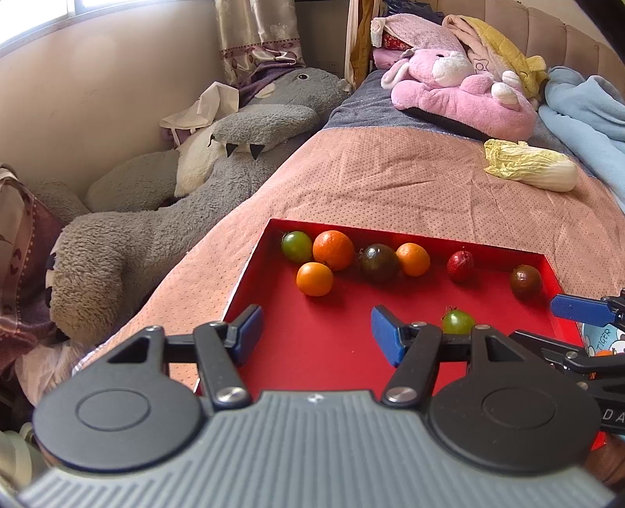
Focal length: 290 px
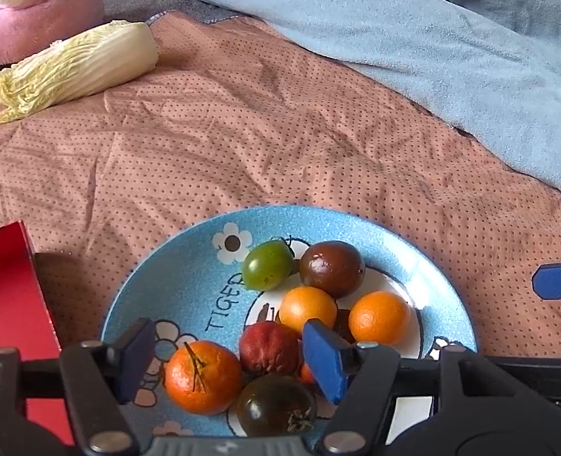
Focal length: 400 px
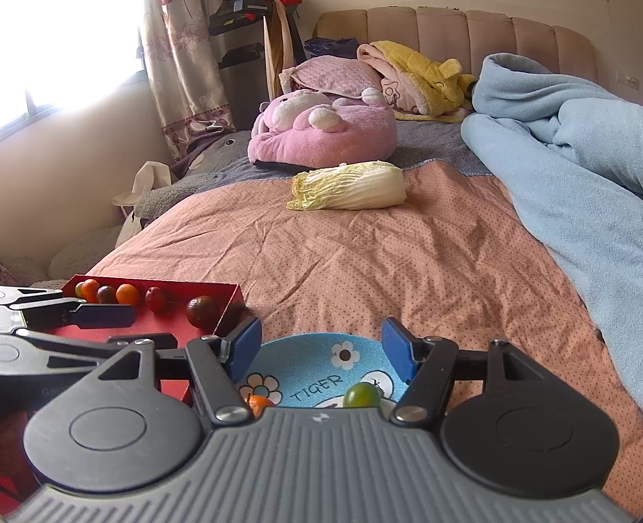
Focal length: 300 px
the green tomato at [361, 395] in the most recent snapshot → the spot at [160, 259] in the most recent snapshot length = 15.6 inches.
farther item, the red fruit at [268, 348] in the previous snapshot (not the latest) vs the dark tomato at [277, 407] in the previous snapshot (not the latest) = The red fruit.
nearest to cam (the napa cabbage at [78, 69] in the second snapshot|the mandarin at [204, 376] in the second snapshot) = The mandarin.
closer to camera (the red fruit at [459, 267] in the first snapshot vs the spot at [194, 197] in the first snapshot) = The red fruit at [459, 267] in the first snapshot.
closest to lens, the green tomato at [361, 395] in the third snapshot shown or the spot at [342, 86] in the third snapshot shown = The green tomato at [361, 395] in the third snapshot shown.
